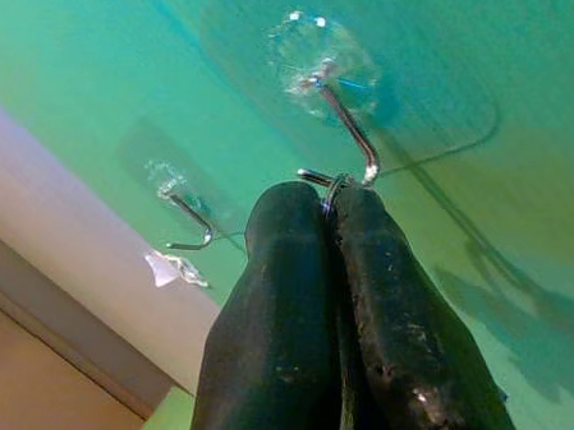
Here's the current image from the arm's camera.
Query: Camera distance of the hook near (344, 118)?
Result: It's 11.7 cm away.
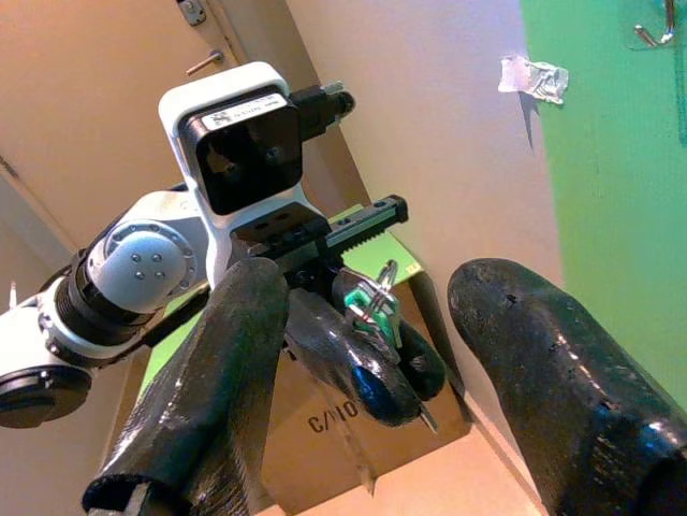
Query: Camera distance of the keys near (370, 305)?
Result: It's 12.4 cm away.
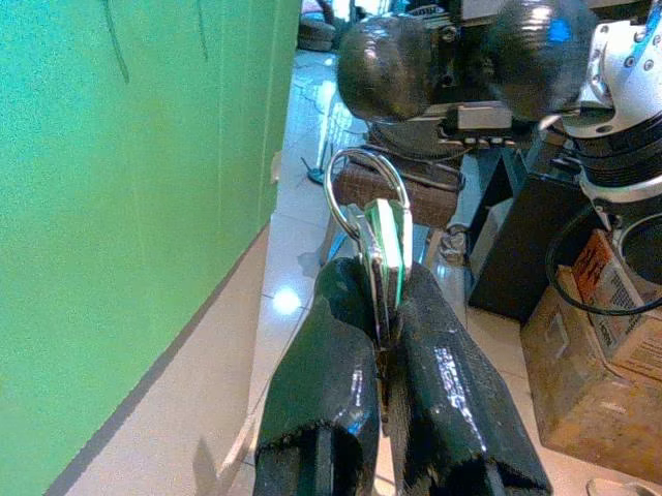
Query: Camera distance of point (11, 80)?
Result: It's 18.2 cm away.
